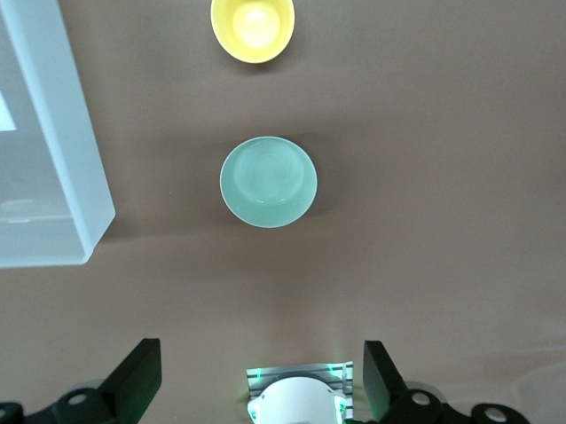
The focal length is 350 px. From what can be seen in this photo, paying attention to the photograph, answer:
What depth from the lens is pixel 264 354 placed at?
629 millimetres

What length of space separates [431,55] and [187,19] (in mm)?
290

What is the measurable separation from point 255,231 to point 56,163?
0.859ft

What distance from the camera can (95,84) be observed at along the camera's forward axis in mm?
415

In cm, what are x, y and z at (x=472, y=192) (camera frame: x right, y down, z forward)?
(27.6, -2.8, 49.7)

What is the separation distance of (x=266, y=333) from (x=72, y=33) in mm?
514

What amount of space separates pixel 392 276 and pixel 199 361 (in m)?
0.38

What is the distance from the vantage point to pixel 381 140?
45.8 cm

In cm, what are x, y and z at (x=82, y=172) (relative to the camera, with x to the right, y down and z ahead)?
(-23.7, -4.7, 40.5)

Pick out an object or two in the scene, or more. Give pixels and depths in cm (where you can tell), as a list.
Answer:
- cup (254, 27): 38.7 cm
- bowl (268, 183): 47.9 cm
- clear bin (61, 168)

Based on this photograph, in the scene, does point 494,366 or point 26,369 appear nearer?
point 26,369

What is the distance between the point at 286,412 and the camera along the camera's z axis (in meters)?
0.58

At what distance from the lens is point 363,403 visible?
70.0 cm

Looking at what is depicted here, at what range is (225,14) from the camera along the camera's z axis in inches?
14.60

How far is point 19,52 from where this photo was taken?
0.30 meters

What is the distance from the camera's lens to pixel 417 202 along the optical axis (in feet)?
1.64

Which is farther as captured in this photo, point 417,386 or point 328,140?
point 417,386

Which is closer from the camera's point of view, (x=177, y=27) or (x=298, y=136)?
(x=177, y=27)
